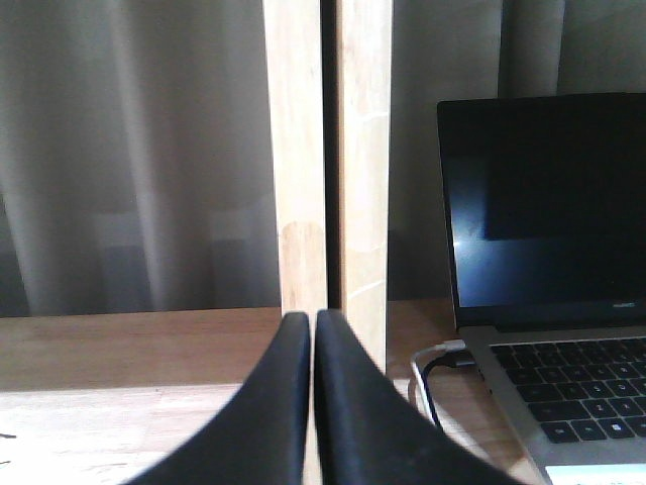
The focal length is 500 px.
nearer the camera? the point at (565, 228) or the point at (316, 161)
The point at (316, 161) is closest.
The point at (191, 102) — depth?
The depth is 531 mm.
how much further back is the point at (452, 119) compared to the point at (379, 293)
The point at (452, 119) is farther by 267 mm.
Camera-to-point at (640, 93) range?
I'd estimate 473 mm.
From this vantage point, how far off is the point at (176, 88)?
The depth is 526 mm.
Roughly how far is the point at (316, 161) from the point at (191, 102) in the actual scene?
Roughly 388 mm.
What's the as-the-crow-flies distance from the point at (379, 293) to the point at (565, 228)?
~331 mm
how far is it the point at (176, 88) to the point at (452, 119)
About 285 mm.
